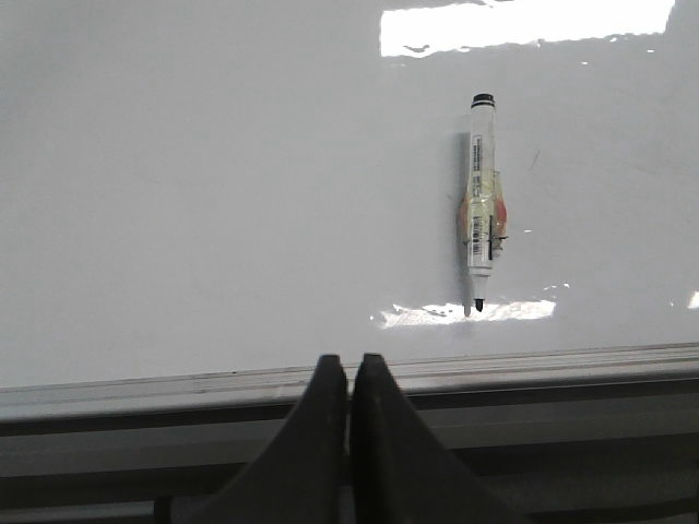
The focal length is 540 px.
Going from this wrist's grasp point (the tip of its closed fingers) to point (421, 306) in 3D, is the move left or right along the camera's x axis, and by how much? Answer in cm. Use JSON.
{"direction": "right", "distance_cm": 4.5}

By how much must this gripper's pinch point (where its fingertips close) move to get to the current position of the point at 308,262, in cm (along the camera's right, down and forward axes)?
(-2.6, -1.9, 22.6)

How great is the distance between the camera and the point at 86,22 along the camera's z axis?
1.250ft

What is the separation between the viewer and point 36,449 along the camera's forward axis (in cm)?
33.2

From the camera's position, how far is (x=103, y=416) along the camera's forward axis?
1.053 feet

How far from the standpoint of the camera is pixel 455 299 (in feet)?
1.112

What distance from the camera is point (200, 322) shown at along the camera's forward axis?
333 millimetres

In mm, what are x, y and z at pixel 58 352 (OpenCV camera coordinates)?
(-175, 67, 327)

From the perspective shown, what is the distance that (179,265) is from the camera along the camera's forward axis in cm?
34.1

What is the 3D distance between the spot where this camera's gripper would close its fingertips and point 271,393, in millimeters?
221

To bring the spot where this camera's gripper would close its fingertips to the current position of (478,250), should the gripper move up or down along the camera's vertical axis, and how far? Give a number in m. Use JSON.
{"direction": "up", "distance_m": 0.027}

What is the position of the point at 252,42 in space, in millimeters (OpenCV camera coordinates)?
(-68, -139, 379)

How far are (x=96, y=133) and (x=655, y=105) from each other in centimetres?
37.7

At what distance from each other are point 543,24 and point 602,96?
0.066 meters

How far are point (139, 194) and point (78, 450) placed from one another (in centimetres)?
16.2

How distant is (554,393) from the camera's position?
33.3 centimetres

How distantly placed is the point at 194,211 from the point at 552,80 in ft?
0.844

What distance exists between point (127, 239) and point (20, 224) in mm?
69

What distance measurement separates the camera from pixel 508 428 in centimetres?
35.1

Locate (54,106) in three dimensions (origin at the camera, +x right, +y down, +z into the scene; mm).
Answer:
(-199, -90, 365)

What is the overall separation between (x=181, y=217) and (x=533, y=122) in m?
0.242

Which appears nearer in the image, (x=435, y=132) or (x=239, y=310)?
(x=239, y=310)

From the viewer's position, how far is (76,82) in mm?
370

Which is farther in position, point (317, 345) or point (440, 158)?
point (440, 158)
